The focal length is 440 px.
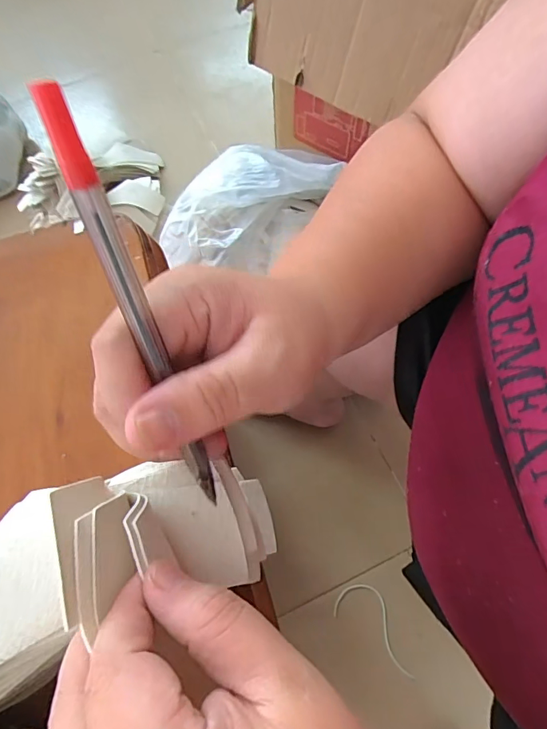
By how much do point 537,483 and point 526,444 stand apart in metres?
0.015

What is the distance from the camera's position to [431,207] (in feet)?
0.800

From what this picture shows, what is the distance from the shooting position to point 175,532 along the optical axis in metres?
0.189

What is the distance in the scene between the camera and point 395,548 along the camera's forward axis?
65.8cm

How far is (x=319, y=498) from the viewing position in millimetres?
689

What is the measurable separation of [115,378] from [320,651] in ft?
2.057

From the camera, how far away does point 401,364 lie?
1.169ft

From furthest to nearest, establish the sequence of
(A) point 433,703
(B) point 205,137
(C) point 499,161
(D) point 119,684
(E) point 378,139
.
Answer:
(B) point 205,137 > (A) point 433,703 > (E) point 378,139 > (C) point 499,161 > (D) point 119,684

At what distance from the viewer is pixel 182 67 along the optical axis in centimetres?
102.0

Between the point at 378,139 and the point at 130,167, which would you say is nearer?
the point at 378,139

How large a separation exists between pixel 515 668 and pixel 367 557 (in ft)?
1.483

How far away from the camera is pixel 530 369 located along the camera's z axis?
0.611 ft

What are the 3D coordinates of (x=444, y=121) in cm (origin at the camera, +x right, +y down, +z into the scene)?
(9.6, -13.6, 24.7)

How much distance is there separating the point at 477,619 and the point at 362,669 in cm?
46.3

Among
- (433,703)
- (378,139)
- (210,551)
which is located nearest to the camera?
(210,551)

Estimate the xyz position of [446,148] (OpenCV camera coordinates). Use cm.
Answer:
(9.9, -12.3, 25.1)

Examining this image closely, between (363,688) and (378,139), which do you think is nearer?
(378,139)

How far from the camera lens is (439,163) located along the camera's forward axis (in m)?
0.249

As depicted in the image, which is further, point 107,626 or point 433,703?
point 433,703

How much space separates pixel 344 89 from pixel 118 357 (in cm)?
58.3

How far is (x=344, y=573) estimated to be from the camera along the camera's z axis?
2.130 feet

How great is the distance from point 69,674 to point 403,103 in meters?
0.645

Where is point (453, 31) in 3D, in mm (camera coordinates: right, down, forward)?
(197, -364, 483)
